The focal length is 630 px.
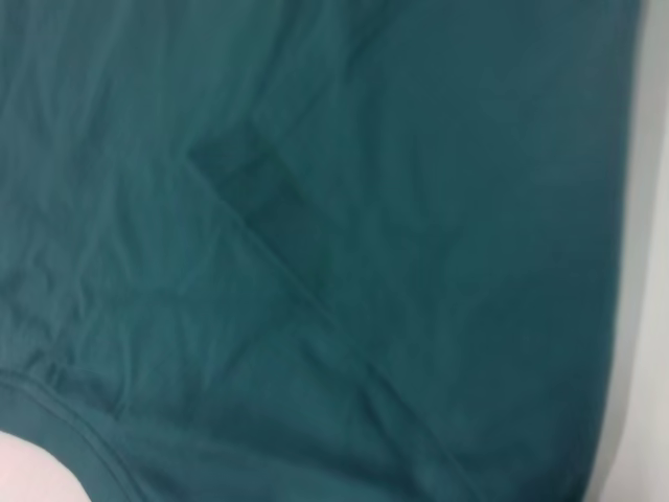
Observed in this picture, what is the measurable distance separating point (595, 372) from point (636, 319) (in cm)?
2.0

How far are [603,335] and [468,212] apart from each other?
5.7 cm

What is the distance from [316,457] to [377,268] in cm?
7.1

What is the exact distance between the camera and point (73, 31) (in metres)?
0.327

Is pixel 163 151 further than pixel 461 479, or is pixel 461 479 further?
pixel 163 151

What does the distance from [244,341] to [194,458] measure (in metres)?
0.050

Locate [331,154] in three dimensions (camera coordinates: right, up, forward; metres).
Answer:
(-0.003, 0.038, 0.243)

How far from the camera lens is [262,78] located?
265 millimetres

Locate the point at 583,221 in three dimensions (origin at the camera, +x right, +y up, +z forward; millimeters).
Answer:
(75, 10, 196)

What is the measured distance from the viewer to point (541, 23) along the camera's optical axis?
211 millimetres

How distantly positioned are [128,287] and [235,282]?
0.059m

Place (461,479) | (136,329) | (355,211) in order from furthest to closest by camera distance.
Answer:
(136,329) → (355,211) → (461,479)

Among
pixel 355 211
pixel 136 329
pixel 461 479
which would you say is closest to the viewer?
pixel 461 479

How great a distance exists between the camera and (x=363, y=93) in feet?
0.789

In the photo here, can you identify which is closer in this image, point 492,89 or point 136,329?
point 492,89

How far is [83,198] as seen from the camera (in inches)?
12.01

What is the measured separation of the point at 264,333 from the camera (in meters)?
0.245

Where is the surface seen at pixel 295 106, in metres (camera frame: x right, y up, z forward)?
(-0.018, 0.059, 0.255)

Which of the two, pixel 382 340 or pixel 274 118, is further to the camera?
pixel 274 118

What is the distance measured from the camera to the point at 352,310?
0.751 feet

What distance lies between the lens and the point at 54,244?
309 millimetres

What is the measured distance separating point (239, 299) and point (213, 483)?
71 millimetres

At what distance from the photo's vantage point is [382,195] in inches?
9.07
